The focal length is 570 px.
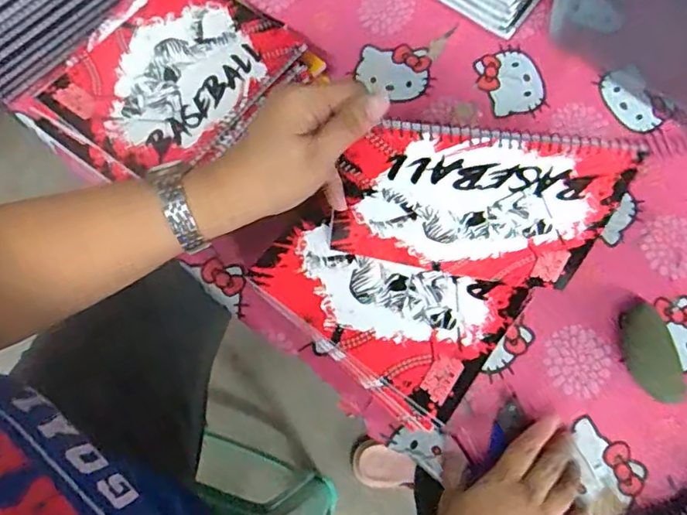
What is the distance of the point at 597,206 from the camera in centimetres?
39.8

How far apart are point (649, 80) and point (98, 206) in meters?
0.58

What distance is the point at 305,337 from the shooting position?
52.2 cm

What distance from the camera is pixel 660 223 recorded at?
1.874 ft

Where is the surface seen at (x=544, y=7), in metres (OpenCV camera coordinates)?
(0.224, -0.279, 0.635)

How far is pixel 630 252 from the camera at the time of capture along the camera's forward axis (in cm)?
56.0

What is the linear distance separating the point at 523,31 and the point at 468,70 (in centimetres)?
7.9

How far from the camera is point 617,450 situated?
0.50 metres

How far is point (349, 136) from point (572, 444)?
0.34 meters

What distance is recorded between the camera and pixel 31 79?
1.917ft

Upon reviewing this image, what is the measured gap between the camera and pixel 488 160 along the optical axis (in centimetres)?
37.4

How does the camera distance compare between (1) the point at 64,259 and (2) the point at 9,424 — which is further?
(1) the point at 64,259

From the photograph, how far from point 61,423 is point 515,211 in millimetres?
314

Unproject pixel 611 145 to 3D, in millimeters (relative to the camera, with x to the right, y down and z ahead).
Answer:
(172, -72, 366)

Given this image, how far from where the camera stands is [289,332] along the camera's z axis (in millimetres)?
523

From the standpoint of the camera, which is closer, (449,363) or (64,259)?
(64,259)

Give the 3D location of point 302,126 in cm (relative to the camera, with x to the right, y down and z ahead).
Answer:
(-2.5, -7.9, 34.5)

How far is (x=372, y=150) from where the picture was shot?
37.8 cm

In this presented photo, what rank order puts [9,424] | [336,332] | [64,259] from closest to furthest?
[9,424] → [64,259] → [336,332]

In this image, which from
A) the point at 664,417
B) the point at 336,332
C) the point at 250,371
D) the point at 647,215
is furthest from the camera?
the point at 250,371

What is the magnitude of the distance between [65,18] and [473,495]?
58.5 cm

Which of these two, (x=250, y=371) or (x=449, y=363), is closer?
(x=449, y=363)

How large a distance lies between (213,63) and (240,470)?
2.431ft
